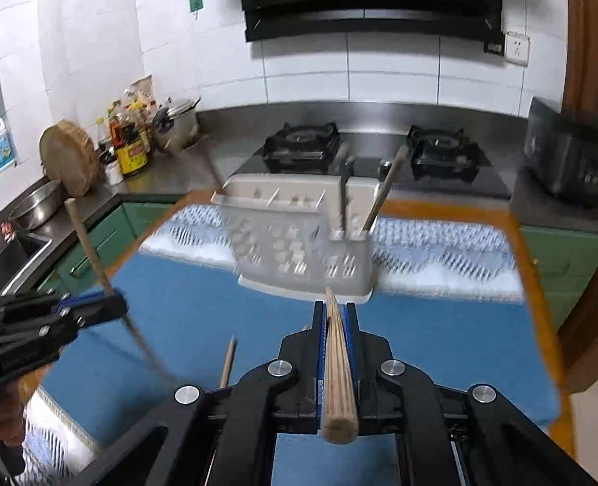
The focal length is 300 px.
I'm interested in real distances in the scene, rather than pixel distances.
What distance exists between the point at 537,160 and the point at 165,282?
36.24 inches

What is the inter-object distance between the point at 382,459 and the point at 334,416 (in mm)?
235

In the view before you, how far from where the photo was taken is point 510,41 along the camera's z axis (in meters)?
0.650

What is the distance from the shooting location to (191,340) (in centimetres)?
35.9

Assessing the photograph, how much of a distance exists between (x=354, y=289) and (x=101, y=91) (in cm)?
129.8

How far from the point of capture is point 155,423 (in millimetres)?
57

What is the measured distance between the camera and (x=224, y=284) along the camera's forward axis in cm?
43.8

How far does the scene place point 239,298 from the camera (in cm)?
41.2

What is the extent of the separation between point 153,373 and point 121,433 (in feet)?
0.316

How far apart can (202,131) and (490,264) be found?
124.4 cm

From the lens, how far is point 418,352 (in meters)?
0.302

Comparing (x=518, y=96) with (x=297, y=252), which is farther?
(x=518, y=96)

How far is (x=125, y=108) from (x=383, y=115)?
3.217 feet

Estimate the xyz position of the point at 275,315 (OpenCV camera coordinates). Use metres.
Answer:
(-0.031, 0.095, 0.379)

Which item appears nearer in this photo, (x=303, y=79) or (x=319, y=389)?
(x=319, y=389)

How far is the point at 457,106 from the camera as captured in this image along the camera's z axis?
88.3 cm

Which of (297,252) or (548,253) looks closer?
(297,252)

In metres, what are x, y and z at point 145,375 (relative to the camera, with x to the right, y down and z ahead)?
(-0.206, 0.172, 0.326)

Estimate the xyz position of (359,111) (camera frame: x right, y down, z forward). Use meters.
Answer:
(0.214, -0.483, 0.997)

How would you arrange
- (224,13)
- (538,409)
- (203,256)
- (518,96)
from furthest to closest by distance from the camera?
(224,13) > (518,96) > (203,256) > (538,409)

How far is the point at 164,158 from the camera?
1071 millimetres

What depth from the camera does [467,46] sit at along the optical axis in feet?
2.408

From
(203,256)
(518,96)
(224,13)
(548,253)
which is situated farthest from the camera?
(224,13)
